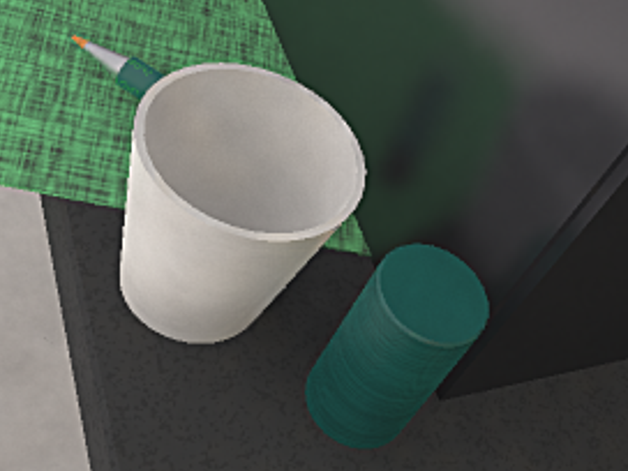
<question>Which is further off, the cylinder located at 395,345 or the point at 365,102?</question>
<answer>point at 365,102</answer>
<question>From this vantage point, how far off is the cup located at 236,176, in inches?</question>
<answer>15.5</answer>
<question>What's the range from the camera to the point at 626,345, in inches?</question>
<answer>17.0</answer>
